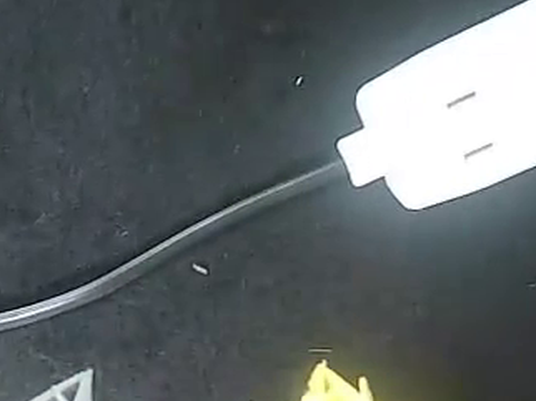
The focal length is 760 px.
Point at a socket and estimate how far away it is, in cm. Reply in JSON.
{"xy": [491, 97], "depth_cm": 15.2}
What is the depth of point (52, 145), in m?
0.17
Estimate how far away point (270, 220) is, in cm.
18.1
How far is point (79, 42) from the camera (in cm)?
16.5
